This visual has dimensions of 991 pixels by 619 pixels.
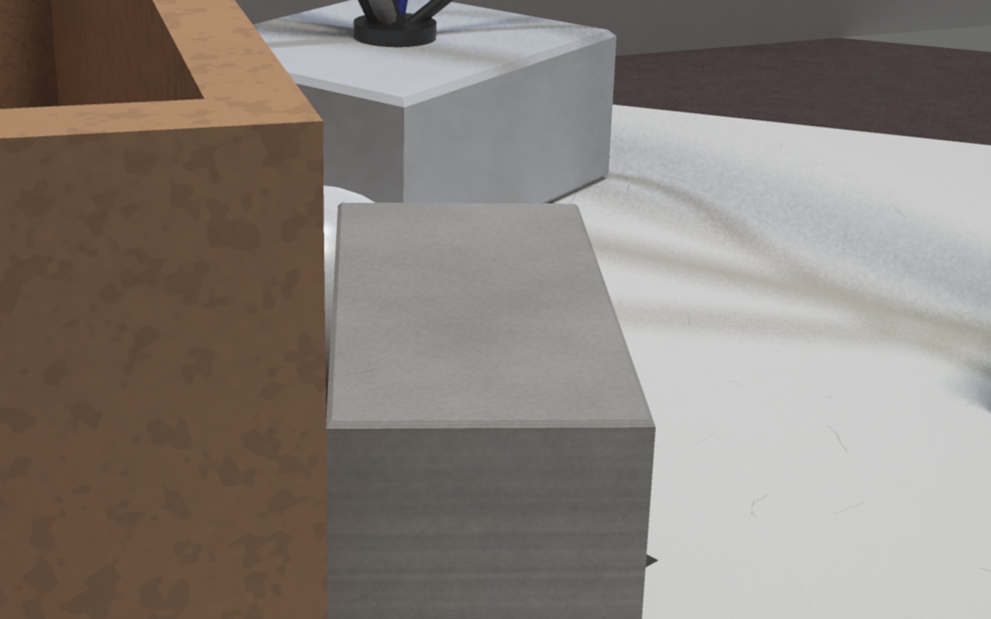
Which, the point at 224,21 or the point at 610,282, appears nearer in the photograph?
the point at 224,21

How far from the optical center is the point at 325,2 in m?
4.045

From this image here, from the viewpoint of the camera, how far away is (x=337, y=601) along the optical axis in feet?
0.814

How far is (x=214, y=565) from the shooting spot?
19.4cm

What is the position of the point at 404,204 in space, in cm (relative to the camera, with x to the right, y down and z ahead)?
(-1.8, -2.0, 32.6)

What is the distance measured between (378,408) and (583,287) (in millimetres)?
59

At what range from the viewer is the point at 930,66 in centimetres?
441.1

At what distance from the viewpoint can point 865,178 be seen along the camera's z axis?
56.4 cm

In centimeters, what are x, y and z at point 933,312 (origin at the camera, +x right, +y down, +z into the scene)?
(11.8, 0.1, 45.5)

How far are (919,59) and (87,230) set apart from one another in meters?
4.505

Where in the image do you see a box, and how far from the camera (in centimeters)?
(481, 419), 23.9 centimeters

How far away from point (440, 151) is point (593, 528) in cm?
24.0

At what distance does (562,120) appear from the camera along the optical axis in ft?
1.714

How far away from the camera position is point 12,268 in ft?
0.572

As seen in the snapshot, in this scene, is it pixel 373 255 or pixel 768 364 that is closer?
pixel 373 255

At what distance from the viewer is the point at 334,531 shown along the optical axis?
0.799ft

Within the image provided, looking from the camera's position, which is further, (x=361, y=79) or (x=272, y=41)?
(x=272, y=41)

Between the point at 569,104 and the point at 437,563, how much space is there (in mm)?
296
